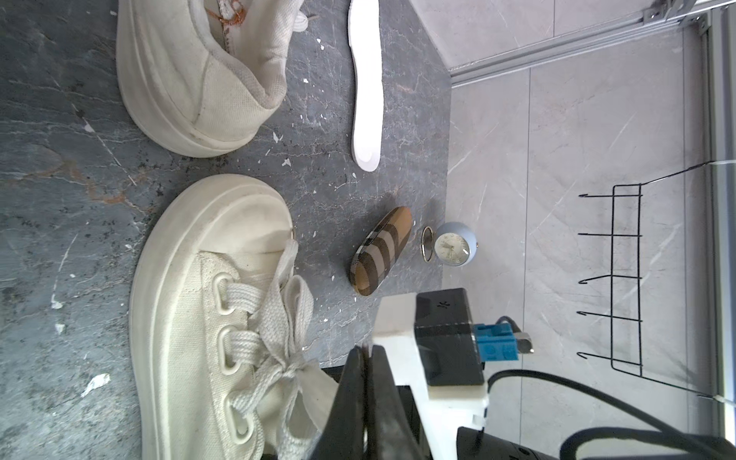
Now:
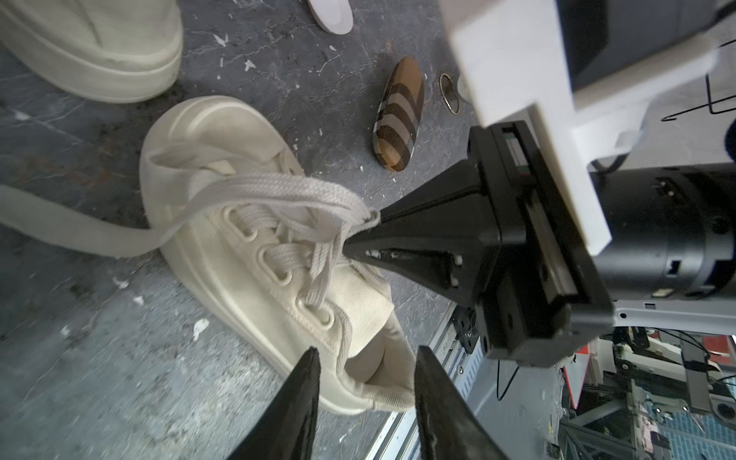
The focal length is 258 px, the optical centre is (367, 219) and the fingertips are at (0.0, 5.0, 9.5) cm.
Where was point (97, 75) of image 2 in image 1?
[173, 135]
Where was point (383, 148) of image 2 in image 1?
[358, 270]
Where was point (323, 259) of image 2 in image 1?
[273, 373]
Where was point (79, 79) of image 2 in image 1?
[156, 129]
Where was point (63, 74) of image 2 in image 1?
[147, 121]
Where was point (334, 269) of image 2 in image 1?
[276, 385]
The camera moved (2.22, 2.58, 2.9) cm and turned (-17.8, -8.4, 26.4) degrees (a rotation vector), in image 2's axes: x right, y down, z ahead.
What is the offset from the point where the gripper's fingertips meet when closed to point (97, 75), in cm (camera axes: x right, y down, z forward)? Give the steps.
Match in image 1: (173, 135)
Lens distortion: small
Corrected for the turn = (173, 135) rotated by (17.8, 8.4, -26.4) degrees = (177, 145)
Parallax in x = 177 − 97 = 80 px
Pixels from centre = 177 − 367 = -190 px
Depth = (focal length × move right − pixels from centre × move ahead) ÷ parallax = (258 × 2.22 − (-190) × 2.9) ÷ 80 = (572.76 − (-551)) ÷ 80 = 1123.76 ÷ 80 = 14.0 cm
Right of the camera ≈ -14.8 cm
Down from the camera ≈ -7.3 cm
From the fingertips = (right, down, depth) − fingertips = (-14.8, -7.3, 14.0) − (0.0, 5.0, 9.5) = (-14.8, -12.3, 4.5) cm
Would the fingertips close on that exact spot? no
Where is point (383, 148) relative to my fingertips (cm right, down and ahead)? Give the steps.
Match in image 1: (358, 270)
Lens distortion: small, but non-square pixels can throw off triangulation
Depth by eye ≈ 29.7 cm
Right of the camera ≈ 1.8 cm
Down from the camera ≈ -7.7 cm
From the fingertips = (right, down, depth) − fingertips = (1.8, -7.7, 29.7) − (0.0, 5.0, 9.5) = (1.8, -12.7, 20.2) cm
Would the fingertips close on that exact spot? no
